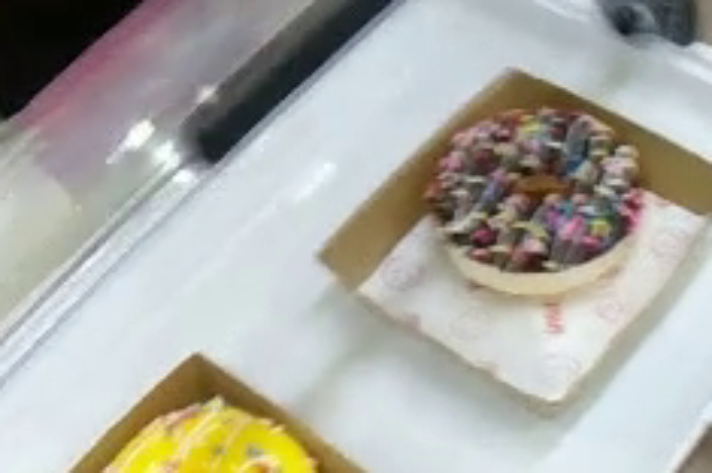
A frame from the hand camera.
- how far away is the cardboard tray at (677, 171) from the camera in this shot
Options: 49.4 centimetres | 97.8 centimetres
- 49.4 centimetres
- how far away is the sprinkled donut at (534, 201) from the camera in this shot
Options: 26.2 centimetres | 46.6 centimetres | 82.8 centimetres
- 46.6 centimetres
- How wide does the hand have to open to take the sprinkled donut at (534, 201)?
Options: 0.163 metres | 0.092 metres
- 0.092 metres
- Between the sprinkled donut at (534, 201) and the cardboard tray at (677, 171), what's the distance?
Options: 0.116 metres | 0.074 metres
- 0.074 metres
